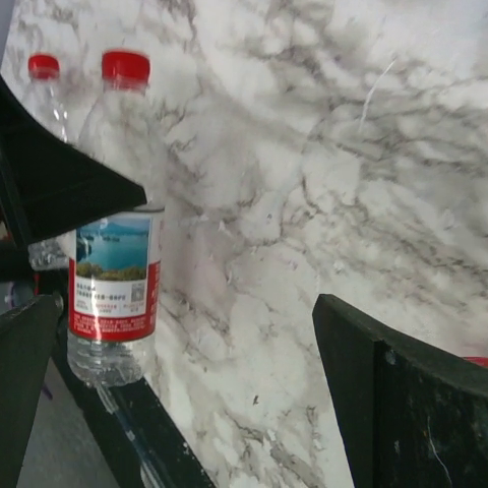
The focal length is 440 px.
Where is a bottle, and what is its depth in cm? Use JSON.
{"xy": [117, 244], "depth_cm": 28.6}
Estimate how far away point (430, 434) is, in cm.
7.5
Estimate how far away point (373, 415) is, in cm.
10.0
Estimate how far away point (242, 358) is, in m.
0.333
